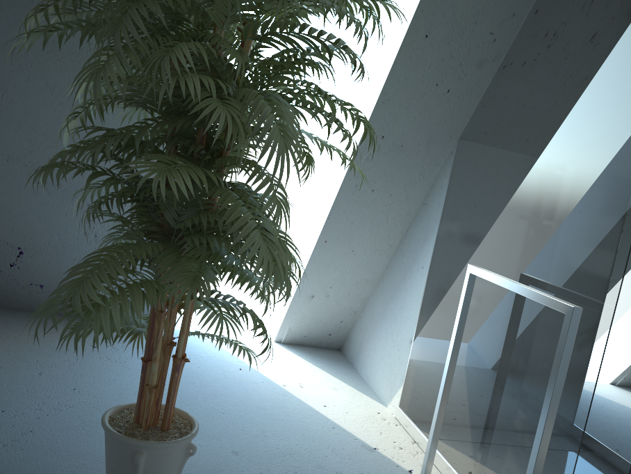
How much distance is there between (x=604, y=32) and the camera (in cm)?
197

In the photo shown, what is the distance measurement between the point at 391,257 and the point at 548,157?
1.36m

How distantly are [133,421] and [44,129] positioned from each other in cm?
145

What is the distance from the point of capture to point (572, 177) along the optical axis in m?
2.00

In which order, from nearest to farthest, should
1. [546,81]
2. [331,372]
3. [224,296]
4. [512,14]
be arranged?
[224,296], [546,81], [512,14], [331,372]

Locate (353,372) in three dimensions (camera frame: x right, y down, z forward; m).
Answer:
(0.22, 0.78, 3.56)

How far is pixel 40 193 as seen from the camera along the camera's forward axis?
2.91m

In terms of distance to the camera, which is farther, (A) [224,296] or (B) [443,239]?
(B) [443,239]

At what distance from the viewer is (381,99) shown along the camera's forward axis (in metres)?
2.68

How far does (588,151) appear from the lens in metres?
1.94

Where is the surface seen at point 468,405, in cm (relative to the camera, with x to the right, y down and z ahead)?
(59, 65, 237)

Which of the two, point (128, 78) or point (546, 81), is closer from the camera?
point (128, 78)

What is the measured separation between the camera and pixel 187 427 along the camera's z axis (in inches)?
73.7

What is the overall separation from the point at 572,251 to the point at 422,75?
1.05m

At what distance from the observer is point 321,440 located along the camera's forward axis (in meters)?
2.56

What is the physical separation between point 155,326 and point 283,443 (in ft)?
3.06

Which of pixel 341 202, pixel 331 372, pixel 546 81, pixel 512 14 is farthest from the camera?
pixel 331 372

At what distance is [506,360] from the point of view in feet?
7.17

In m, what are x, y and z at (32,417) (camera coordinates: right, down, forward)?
(-1.04, 0.66, 2.27)

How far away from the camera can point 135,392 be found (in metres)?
2.68

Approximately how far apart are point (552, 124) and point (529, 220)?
344 millimetres

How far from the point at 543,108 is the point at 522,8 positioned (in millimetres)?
482
